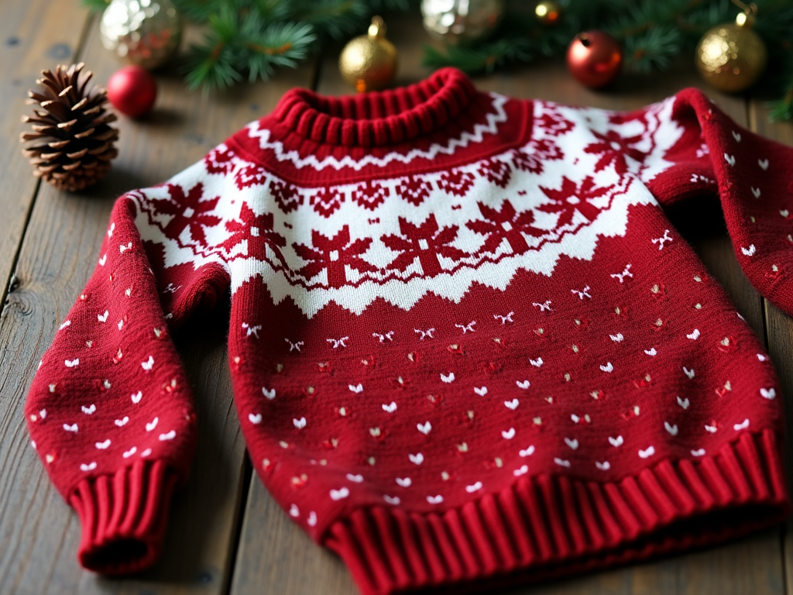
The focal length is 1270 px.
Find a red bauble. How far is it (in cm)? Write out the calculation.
Position in the image: (594, 58)
Opposite edges: (583, 32), (606, 84)
Size in the image = √((606 - 583)² + (84 - 32)²) = 57 px
Physical size ≈ 4.4 cm
Depth = focal length · physical size / size in the image = 1270 · 4.4 / 57 = 98.0 cm
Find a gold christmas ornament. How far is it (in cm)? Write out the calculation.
Position in the image: (369, 60)
Opposite edges: (359, 92), (382, 18)
Size in the image = √((382 - 359)² + (92 - 18)²) = 77 px
Physical size ≈ 5.9 cm
Depth = focal length · physical size / size in the image = 1270 · 5.9 / 77 = 97.3 cm
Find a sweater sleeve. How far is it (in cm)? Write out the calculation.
Position in the image: (127, 373)
Opposite edges: (92, 569), (168, 183)
Size in the image = √((168 - 92)² + (569 - 183)²) = 393 px
Physical size ≈ 24.4 cm
Depth = focal length · physical size / size in the image = 1270 · 24.4 / 393 = 78.8 cm
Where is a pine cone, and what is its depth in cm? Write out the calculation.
Position in the image: (69, 130)
Opposite edges: (64, 67), (73, 190)
Size in the image = √((73 - 64)² + (190 - 67)²) = 123 px
Physical size ≈ 8.8 cm
Depth = focal length · physical size / size in the image = 1270 · 8.8 / 123 = 90.9 cm
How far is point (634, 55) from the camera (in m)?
0.992
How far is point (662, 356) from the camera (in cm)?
78.8
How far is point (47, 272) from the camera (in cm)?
88.1
